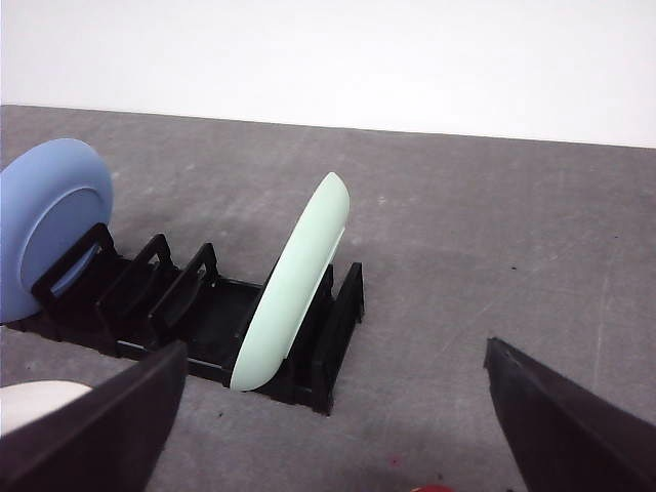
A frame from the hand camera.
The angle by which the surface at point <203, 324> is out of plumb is 89 degrees.
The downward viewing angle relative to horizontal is 43 degrees.
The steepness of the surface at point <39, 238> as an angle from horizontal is 67 degrees.
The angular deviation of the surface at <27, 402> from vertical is 72 degrees.
